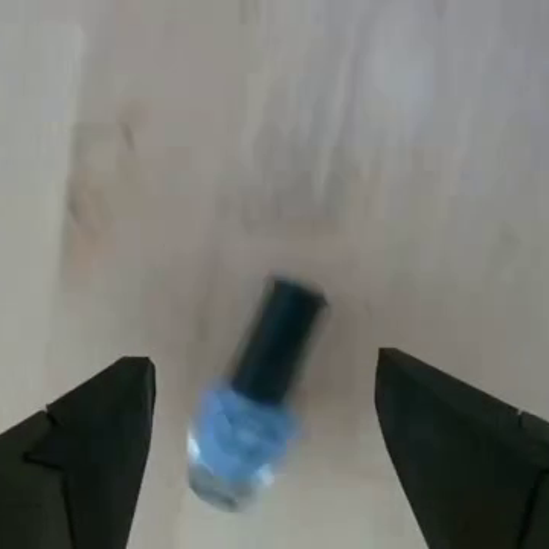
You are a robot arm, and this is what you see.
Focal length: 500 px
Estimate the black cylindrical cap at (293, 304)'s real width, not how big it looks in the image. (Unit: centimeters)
Roughly 1.5 centimeters.
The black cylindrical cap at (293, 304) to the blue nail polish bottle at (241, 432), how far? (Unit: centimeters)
Roughly 3.8 centimeters.
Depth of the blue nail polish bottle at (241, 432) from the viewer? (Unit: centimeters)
Roughly 13.4 centimeters.
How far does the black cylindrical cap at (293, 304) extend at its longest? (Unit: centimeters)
Roughly 3.3 centimeters.
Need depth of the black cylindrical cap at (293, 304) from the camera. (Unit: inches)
Roughly 5.2 inches.
